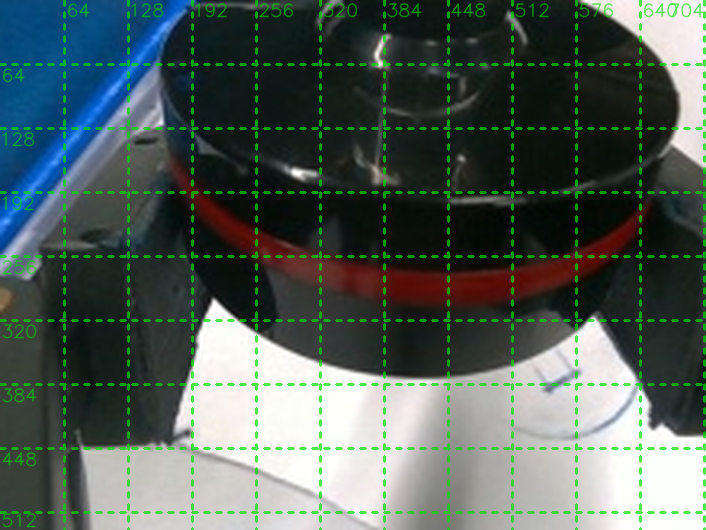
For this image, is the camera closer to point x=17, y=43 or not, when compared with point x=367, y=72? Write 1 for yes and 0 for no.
0

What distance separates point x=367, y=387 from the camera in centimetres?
Roughly 14.6 centimeters

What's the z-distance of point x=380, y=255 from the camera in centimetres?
Roughly 6.4 centimeters

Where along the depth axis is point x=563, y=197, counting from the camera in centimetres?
Roughly 6.2 centimeters

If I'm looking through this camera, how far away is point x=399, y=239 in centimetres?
Roughly 6.3 centimeters

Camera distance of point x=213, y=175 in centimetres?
Roughly 6.7 centimeters

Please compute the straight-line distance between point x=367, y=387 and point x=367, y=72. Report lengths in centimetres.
Roughly 8.7 centimeters

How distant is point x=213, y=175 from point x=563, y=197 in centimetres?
Roughly 3.3 centimeters

